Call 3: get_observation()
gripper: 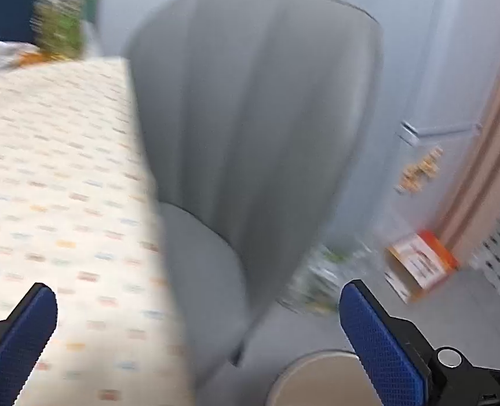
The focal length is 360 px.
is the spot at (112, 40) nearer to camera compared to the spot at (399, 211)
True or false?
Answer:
True
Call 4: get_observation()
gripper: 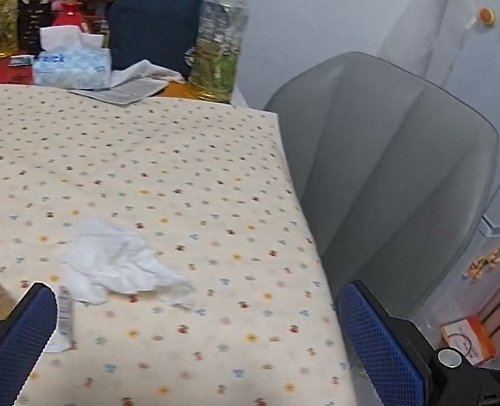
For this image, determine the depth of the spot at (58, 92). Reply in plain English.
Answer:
About 0.506 metres from the camera.
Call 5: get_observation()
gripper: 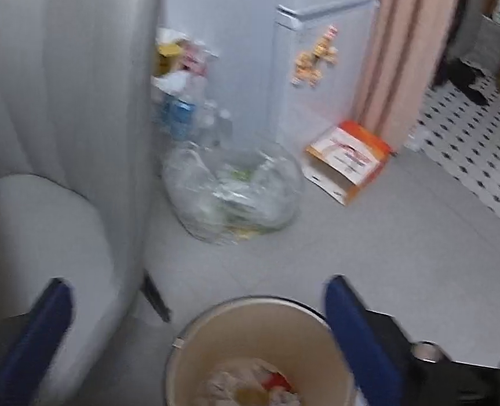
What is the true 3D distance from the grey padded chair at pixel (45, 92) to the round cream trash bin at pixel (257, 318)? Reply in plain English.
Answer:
Around 0.456 metres.
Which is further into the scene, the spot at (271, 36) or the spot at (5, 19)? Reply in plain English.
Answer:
The spot at (271, 36) is farther.
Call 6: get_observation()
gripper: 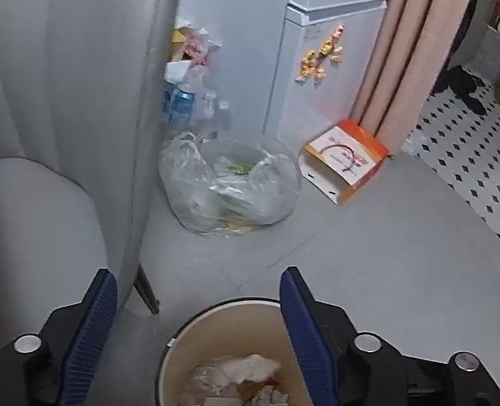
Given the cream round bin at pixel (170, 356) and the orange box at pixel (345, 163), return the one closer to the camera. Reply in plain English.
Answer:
Going with the cream round bin.
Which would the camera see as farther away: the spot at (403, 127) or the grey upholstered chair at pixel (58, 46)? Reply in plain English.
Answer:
That would be the spot at (403, 127).
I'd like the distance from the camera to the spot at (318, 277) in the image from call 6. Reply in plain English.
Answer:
Roughly 0.977 metres from the viewpoint.
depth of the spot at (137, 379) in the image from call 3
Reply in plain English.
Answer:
It's roughly 0.179 metres from the lens.
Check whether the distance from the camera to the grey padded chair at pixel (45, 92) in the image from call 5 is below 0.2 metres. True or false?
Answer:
False
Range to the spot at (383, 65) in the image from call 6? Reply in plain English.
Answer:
Looks like 1.080 metres.
